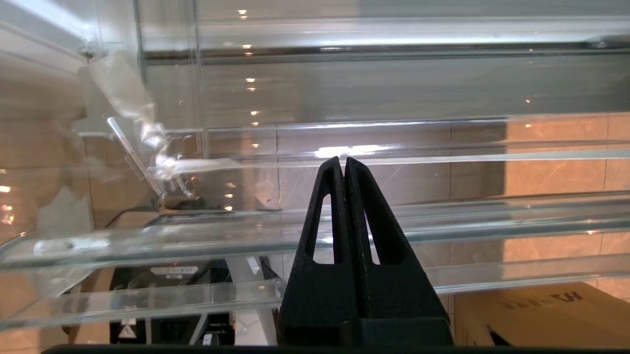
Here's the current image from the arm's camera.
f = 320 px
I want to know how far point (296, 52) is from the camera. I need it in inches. 9.3
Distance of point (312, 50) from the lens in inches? 9.3
